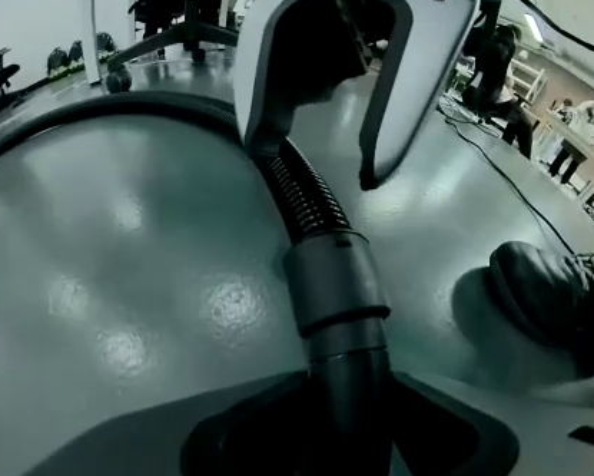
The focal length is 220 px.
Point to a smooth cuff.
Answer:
(335, 297)

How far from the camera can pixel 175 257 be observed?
0.142m

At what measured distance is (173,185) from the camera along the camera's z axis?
192 mm

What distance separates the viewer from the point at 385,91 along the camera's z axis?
0.222 ft

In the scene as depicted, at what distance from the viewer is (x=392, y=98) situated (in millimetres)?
67

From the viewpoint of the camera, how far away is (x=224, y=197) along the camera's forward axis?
0.184 metres

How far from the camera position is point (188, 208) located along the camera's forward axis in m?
0.173

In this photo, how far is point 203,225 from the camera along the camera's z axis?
0.162 m
